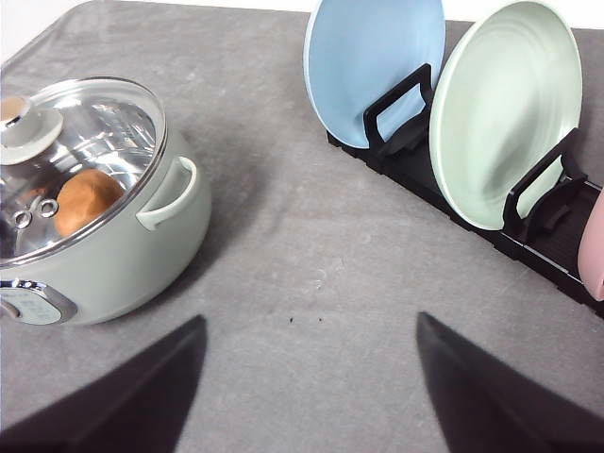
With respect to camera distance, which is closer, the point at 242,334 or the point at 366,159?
the point at 242,334

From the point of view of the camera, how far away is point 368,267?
0.440 metres

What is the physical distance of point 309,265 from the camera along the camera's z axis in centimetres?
45.2

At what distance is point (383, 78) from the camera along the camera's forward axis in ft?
1.670

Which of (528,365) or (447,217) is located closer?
(528,365)

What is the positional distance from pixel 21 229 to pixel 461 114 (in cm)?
47.9

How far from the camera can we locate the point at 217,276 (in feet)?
1.522

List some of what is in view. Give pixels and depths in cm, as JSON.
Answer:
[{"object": "green plate", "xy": [504, 112], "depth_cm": 41.1}]

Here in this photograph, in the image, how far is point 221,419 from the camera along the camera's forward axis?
14.72 inches

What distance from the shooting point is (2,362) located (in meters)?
0.447

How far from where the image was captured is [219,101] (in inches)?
25.57

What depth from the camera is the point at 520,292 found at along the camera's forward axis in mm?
399

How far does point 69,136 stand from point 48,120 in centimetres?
11.6

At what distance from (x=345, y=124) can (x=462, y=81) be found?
0.156 m

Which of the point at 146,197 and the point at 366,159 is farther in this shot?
the point at 366,159

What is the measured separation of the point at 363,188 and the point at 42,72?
67.2 cm

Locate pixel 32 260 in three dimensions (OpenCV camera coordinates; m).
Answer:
(-0.222, 0.029, 0.343)

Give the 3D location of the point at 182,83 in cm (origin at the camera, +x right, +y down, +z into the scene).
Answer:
(-20.6, -22.9, 69.3)
